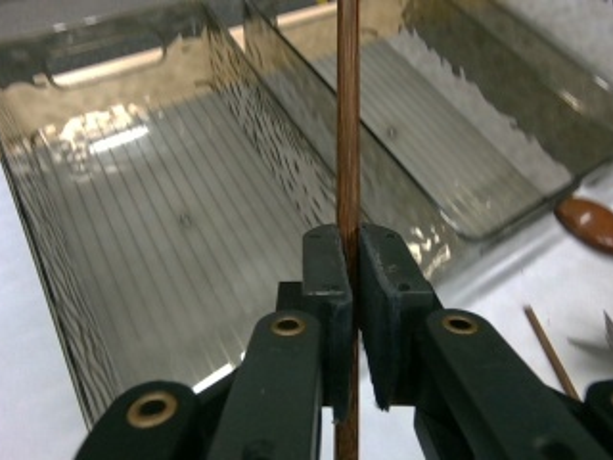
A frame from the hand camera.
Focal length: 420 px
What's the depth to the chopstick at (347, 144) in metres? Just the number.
0.094
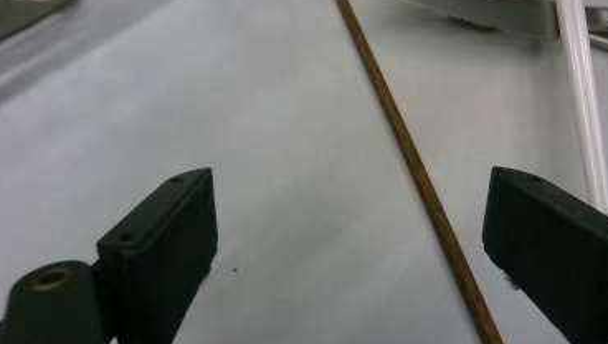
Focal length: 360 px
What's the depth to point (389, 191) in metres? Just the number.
0.152
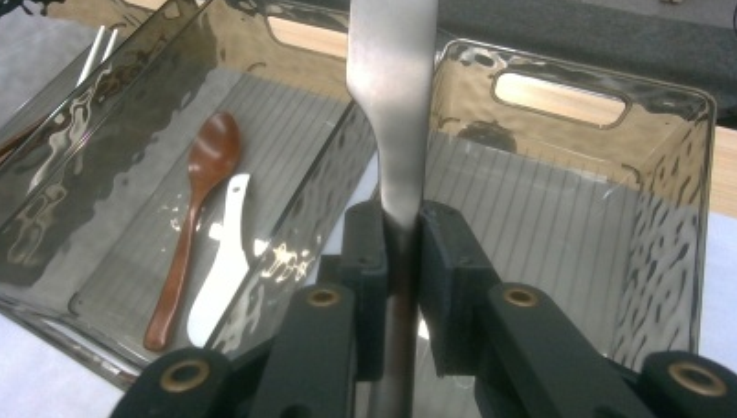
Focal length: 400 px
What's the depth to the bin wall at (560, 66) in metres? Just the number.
0.244
